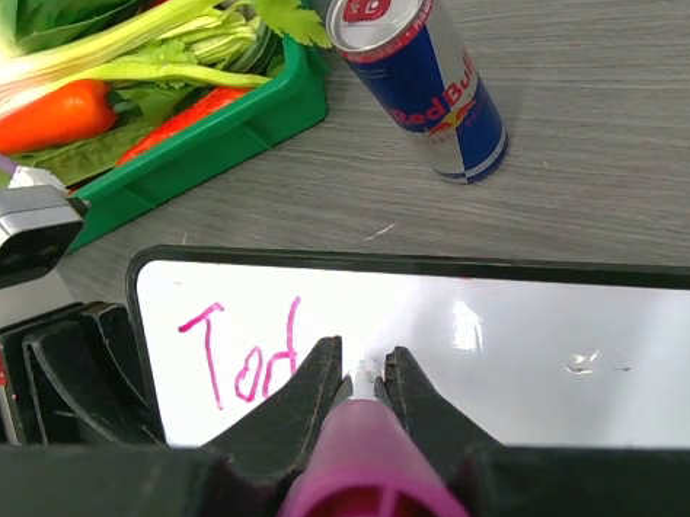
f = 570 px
<question>Find which of the board located at <604, 363> and the letters located at <256, 358> lies farther from the camera.</question>
<answer>letters</answer>
<question>Distance between point <478, 203> and the board located at <604, 363> please
(in inches) Roughly is fine. Number only.</question>
<answer>8</answer>
<question>Say the depth of point <457, 344>. (in inches) Roughly is fine. Number only.</question>
<answer>7</answer>
<question>is point <623, 152> further away than 31 in from cam</question>
<answer>No.</answer>
<question>What is the depth value of point <679, 82>? (in inches) Roughly is fine. Number only.</question>
<answer>12</answer>
<question>Work out whether point <478, 203> or point <370, 51> is the more distant one.</question>
<answer>point <478, 203></answer>
<question>Looking at this photo, is point <459, 424> or point <61, 389> farther from where the picture was taken?</question>
<answer>point <61, 389></answer>
